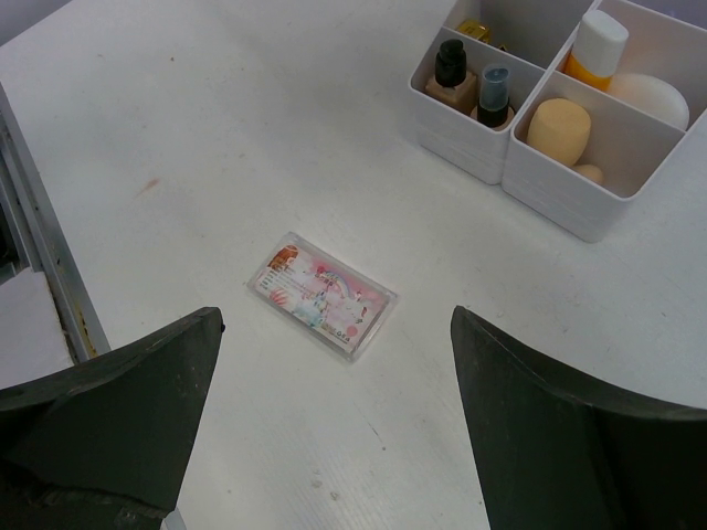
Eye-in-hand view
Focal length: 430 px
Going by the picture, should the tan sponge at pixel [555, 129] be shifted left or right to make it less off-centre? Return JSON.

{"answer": "left"}

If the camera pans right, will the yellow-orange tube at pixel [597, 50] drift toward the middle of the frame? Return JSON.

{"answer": "yes"}

